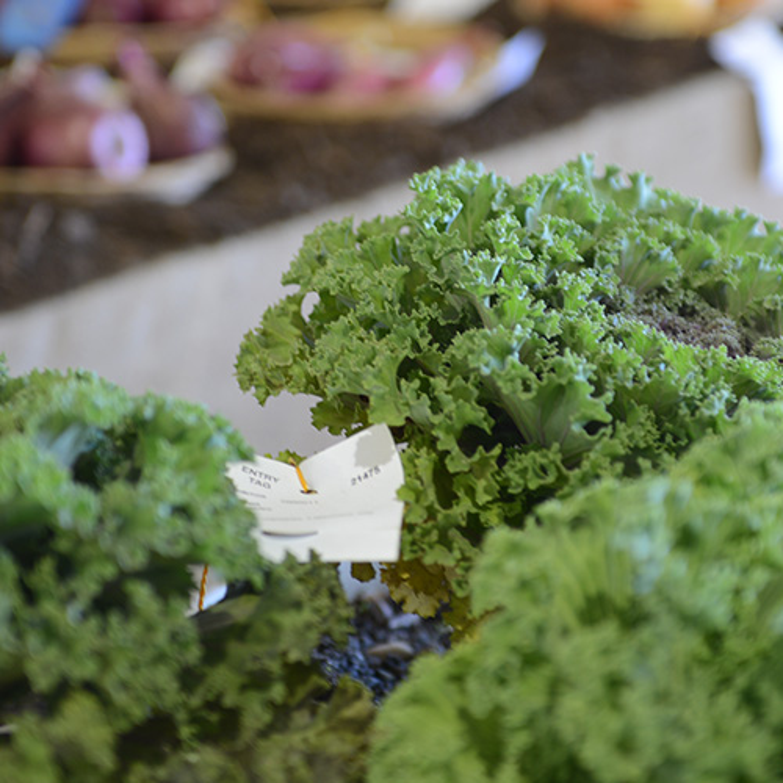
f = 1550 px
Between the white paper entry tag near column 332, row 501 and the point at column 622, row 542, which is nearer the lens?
The point at column 622, row 542.
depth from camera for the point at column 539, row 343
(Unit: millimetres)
676 mm.
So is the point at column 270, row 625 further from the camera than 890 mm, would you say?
No.
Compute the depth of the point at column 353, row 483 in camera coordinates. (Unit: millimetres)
701 mm.
